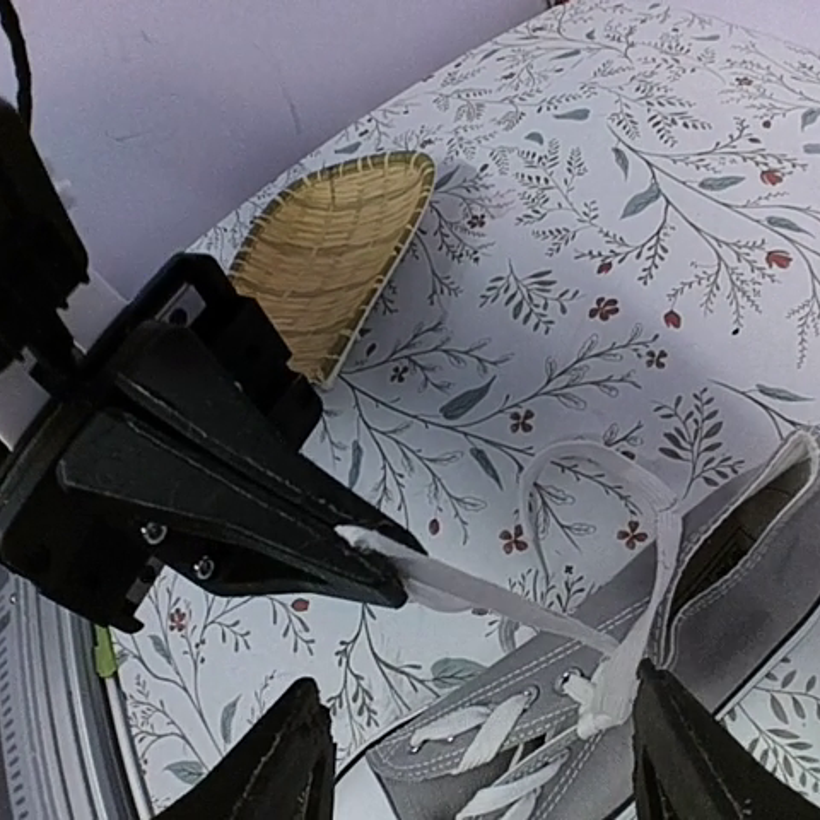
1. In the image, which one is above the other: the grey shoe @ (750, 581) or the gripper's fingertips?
The grey shoe @ (750, 581)
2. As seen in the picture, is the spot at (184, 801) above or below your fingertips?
Below
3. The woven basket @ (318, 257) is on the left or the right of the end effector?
Left
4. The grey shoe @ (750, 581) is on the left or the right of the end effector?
Right
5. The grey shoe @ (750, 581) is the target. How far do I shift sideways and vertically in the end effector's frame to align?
Right by 0.093 m, down by 0.042 m
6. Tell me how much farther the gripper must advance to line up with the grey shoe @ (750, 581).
0.071 m
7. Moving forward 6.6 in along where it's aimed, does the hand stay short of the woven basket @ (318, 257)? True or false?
True
